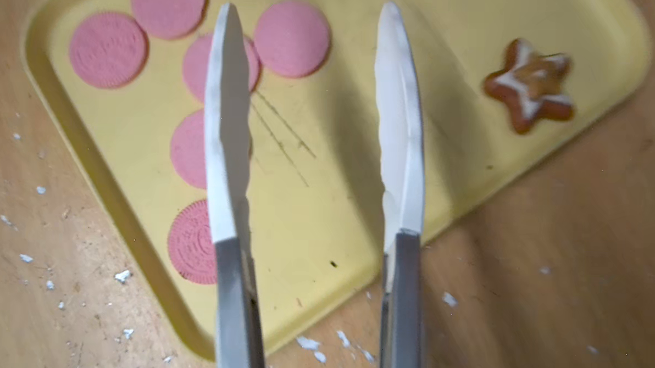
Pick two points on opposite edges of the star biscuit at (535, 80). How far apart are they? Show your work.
Real size ~ 4.7 cm
Edges: (489, 96), (570, 70)
Size in the image = sqrt((570 - 489)**2 + (96 - 70)**2) = 85 px
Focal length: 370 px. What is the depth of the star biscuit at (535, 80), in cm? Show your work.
Distance from the camera = focal length * real size / size in the image = 370 * 4.7 / 85 = 20.5 cm
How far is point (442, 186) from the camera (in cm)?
20.9
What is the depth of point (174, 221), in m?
0.200
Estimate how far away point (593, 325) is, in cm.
20.3
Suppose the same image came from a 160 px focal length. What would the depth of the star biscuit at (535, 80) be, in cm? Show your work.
Distance from the camera = focal length * real size / size in the image = 160 * 4.7 / 85 = 8.8 cm
